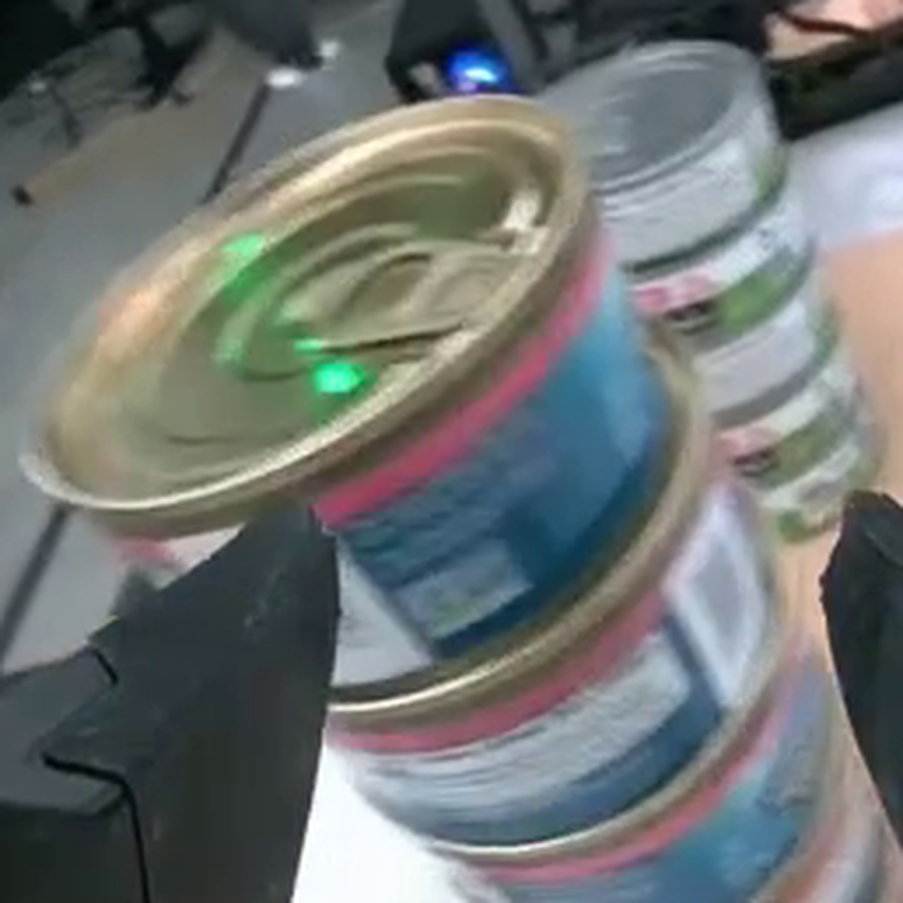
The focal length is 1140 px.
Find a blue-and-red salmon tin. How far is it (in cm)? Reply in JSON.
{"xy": [512, 754], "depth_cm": 16.1}
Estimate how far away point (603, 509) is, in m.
0.15
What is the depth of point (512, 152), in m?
0.17
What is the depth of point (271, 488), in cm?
13.7
